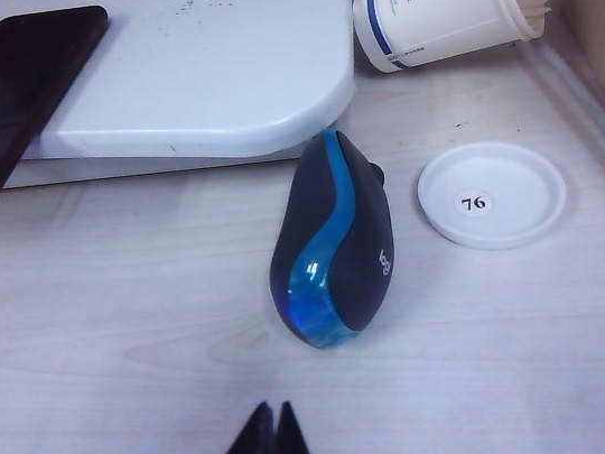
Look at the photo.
Tell me the distance between the camera and the white paper cup at (x=444, y=6). Use meters.
Answer:
about 0.264 m
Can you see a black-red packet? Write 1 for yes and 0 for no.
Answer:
0
Does the small white round lid lie beyond 0.5 m of the camera? Write 1 for yes and 0 for no.
Answer:
0
Is the spot at pixel (x=138, y=192) or is the spot at pixel (x=24, y=336) the farther one from the camera?
Answer:
the spot at pixel (x=138, y=192)
How far is the spot at pixel (x=179, y=132) from me, looking through this camera? Use meters.
Answer:
about 0.240 m
